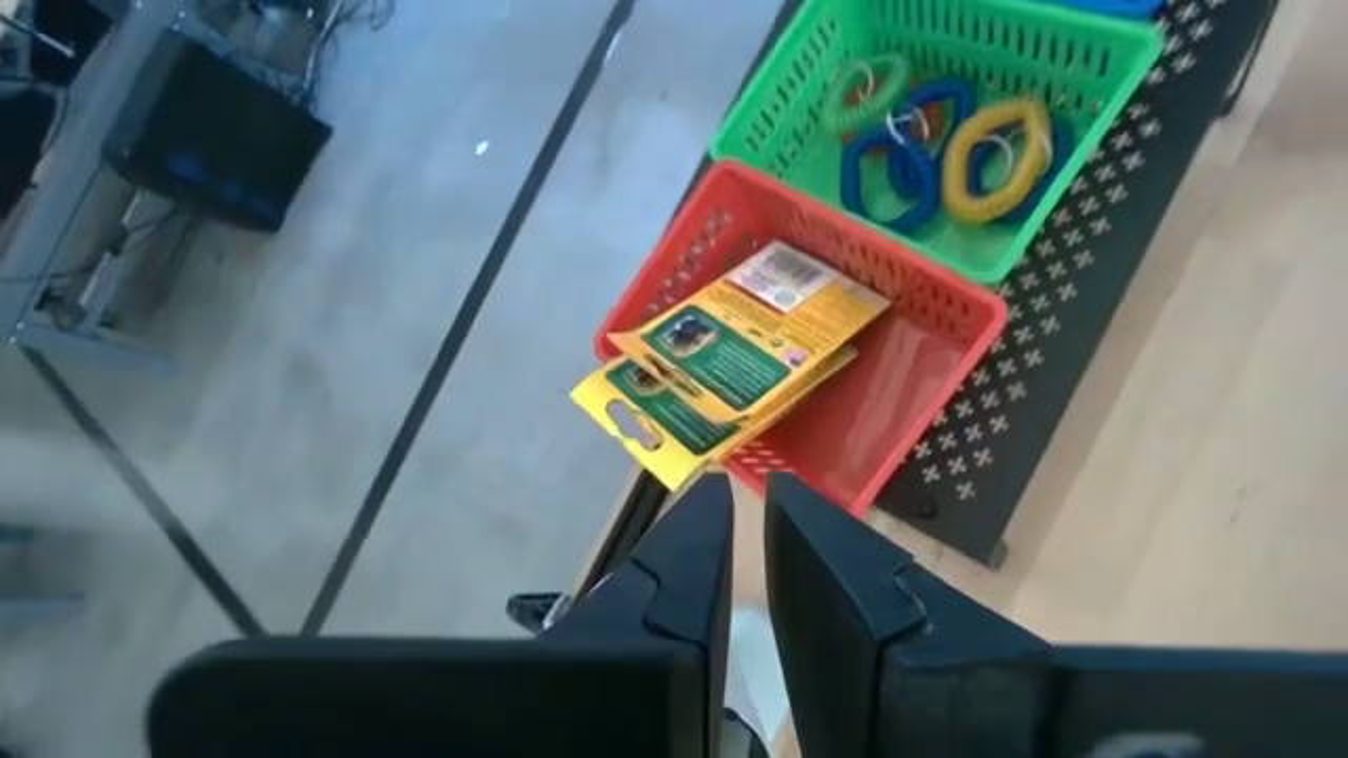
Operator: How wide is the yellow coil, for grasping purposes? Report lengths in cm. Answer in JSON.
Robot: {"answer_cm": 4.2}
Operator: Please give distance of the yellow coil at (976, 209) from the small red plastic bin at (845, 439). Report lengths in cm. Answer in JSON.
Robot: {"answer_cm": 11.9}
